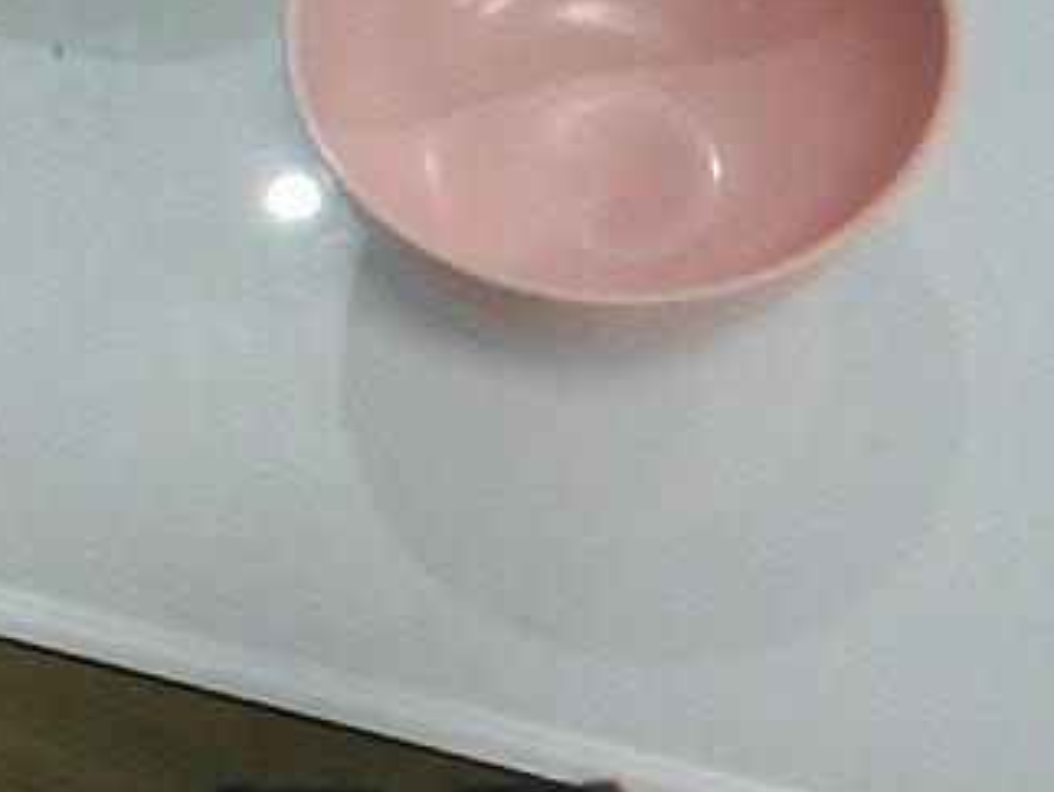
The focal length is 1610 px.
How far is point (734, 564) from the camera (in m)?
0.338
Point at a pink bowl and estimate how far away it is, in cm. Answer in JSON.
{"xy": [620, 27], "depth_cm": 38.5}
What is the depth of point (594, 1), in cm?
38.5
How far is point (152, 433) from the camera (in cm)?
35.7
